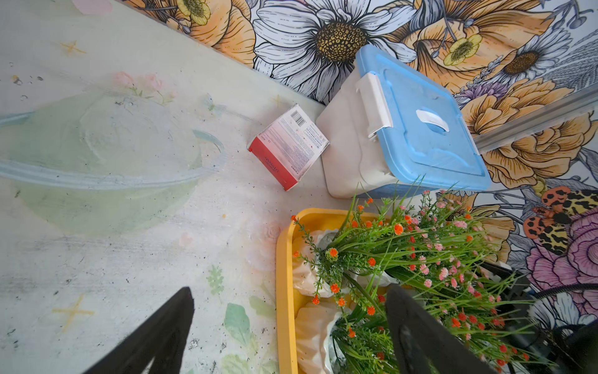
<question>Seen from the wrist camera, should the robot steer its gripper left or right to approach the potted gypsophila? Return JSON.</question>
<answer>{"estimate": "right"}</answer>
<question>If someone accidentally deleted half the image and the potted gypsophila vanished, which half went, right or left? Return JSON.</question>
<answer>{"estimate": "right"}</answer>
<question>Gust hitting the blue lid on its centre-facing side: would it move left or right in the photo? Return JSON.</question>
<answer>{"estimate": "right"}</answer>
